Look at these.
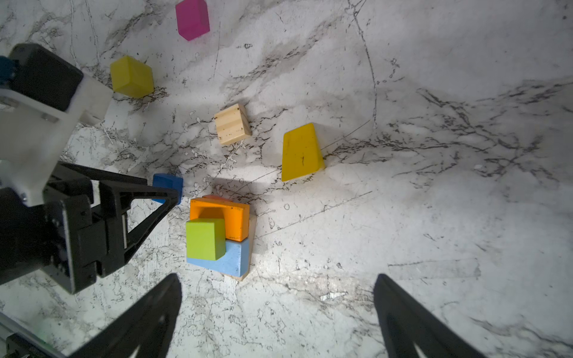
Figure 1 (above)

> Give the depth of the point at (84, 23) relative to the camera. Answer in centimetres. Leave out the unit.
29.1
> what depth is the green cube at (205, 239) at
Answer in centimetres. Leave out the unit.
16.8
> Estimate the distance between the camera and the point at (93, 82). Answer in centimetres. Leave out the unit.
14.4
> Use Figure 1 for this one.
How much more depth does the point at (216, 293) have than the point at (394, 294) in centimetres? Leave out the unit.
14.2
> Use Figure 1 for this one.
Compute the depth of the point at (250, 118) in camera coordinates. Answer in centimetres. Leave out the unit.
20.1
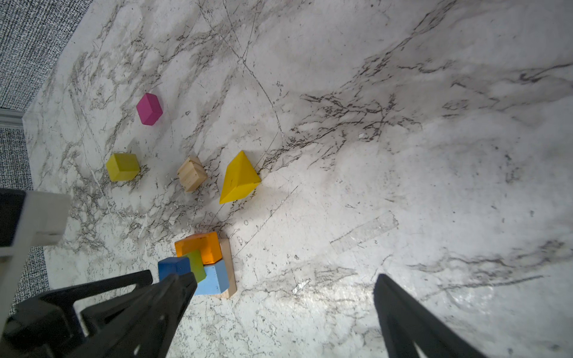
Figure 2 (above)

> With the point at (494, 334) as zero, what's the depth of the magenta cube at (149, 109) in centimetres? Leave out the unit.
13.9
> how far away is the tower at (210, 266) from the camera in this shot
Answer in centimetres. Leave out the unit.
21.2
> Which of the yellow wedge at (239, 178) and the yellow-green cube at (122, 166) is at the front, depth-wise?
yellow wedge
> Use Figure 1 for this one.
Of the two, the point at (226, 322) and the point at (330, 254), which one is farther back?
point at (226, 322)
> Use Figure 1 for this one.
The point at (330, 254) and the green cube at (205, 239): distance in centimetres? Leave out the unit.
10.9
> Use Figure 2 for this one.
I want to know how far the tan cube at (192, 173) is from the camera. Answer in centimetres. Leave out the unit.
24.2
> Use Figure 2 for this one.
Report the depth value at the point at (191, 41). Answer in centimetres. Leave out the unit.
25.3
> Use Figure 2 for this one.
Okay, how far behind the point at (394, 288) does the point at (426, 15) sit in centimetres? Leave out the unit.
6.3
